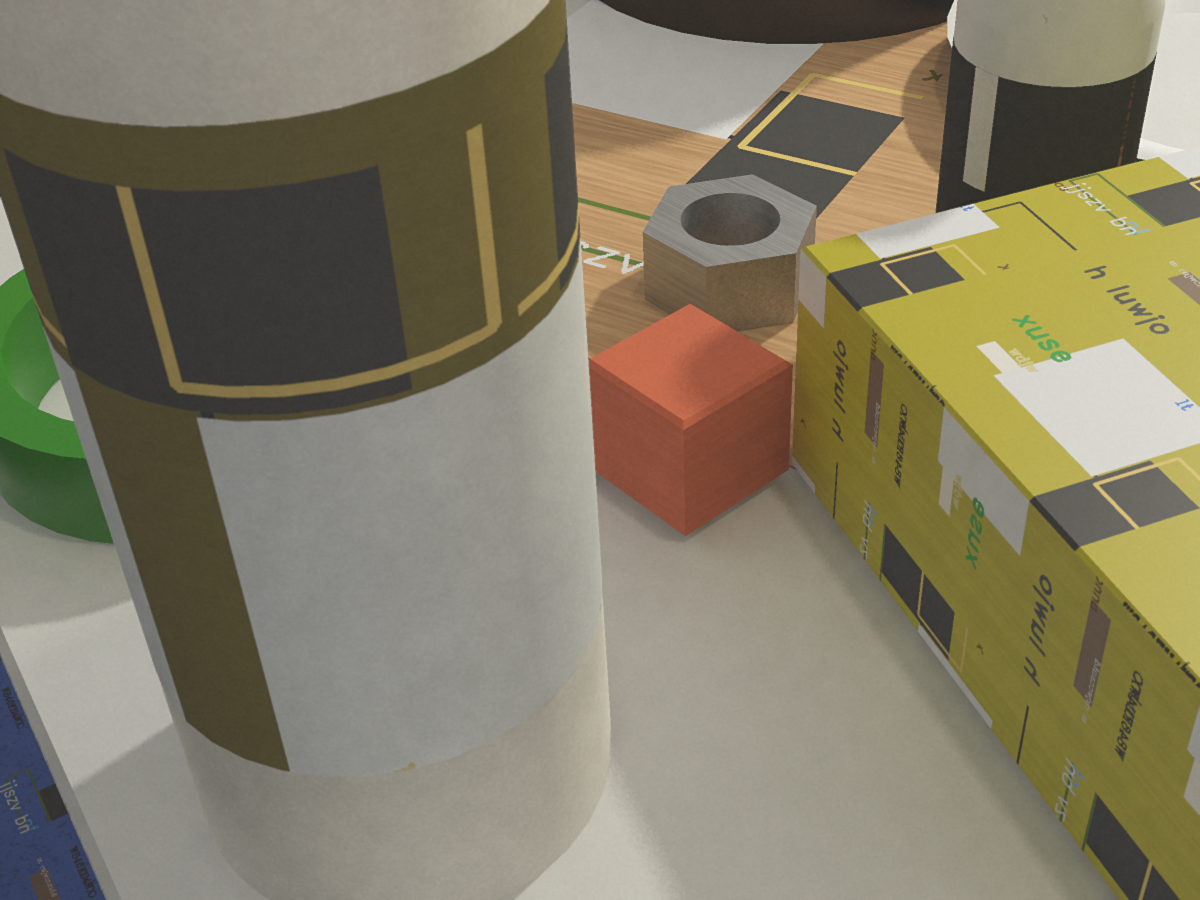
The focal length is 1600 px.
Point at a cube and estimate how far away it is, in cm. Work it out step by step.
Pixel: (690, 417)
Opposite edges: (638, 332), (745, 497)
Apparent size = √((745 − 638)² + (497 − 332)²) = 197 px
Actual size ≈ 4.2 cm
Distance from the camera = focal length × actual size / apparent size = 1600 × 4.2 / 197 = 34.1 cm
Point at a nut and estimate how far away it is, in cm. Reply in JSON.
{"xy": [728, 272], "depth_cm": 38.2}
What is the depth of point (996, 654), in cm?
28.3
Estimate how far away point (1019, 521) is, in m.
0.263
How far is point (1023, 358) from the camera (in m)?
0.286
